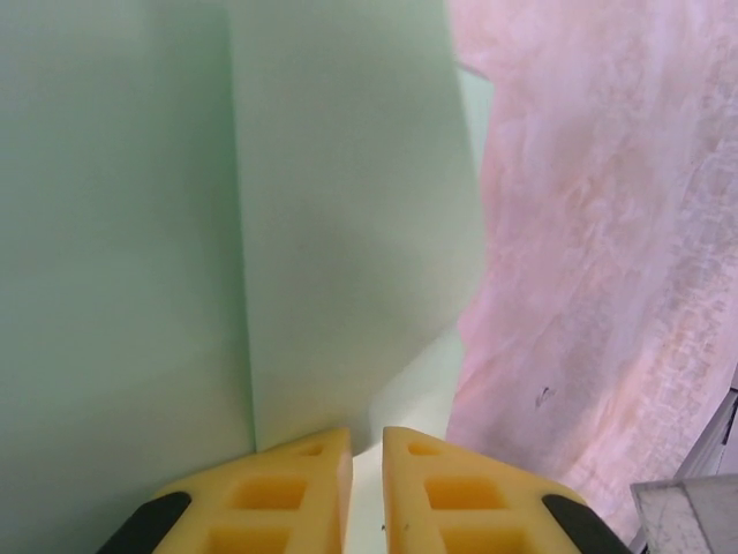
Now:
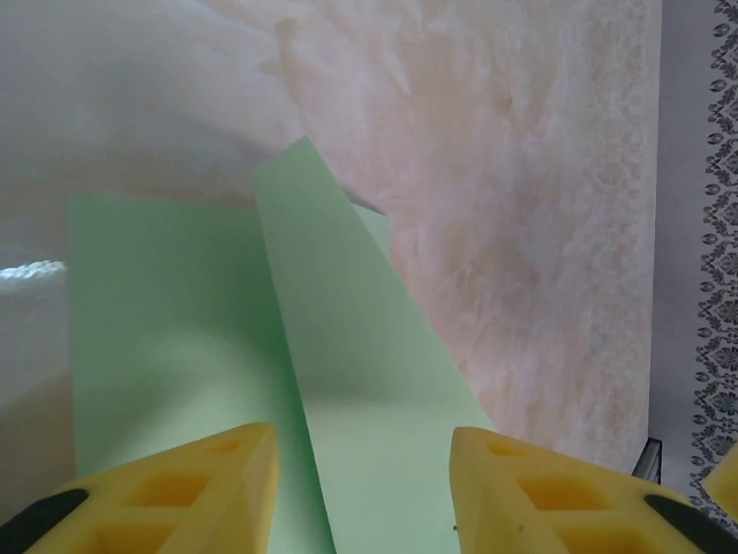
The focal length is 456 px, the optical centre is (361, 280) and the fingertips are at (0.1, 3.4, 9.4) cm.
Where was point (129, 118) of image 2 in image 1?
out of view
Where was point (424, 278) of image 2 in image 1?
[525, 198]
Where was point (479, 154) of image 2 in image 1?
[630, 8]
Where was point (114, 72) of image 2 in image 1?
out of view
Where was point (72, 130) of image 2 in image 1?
out of view
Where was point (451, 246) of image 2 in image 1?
[568, 150]
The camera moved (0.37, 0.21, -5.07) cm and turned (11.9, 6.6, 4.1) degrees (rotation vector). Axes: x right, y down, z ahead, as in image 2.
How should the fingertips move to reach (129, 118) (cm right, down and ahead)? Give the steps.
Same point in image 1: out of view, so can't triangulate
Depth: about 9.2 cm
Right of the camera = (x - centre x) * depth / focal length = (129 - 361) * 9.2 / 456 = -4.7 cm
Down from the camera = (y - centre y) * depth / focal length = (118 - 280) * 9.2 / 456 = -3.3 cm
From the fingertips = (right, down, depth) - fingertips = (-4.7, -3.3, 9.2) - (0.1, 3.4, 9.4) = (-4.8, -6.7, -0.2) cm
Would the fingertips close on that exact spot? no
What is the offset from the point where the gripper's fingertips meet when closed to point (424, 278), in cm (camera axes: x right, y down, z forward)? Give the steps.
Same point in image 1: (525, 198)
Lens distortion: small
Without the rotation = (525, 198) rotated by (-11.9, -6.6, -4.1) degrees = (463, 286)
Parallax in x = 463 - 424 = 39 px
Pixels from centre = 463 - 361 = 102 px
Depth = (focal length * move right - pixels from centre * move ahead) / parallax = (456 * 0.37 - 102 * (-5.07)) / 39 = (168.72 - (-517.14)) / 39 = 685.86 / 39 = 17.6 cm
Right of the camera = (x - centre x) * depth / focal length = (424 - 361) * 17.6 / 456 = 2.4 cm
Down from the camera = (y - centre y) * depth / focal length = (278 - 280) * 17.6 / 456 = -0.1 cm
From the fingertips = (right, down, depth) - fingertips = (2.4, -0.1, 17.6) - (0.1, 3.4, 9.4) = (2.3, -3.5, 8.2) cm
Would the fingertips close on that exact spot? no
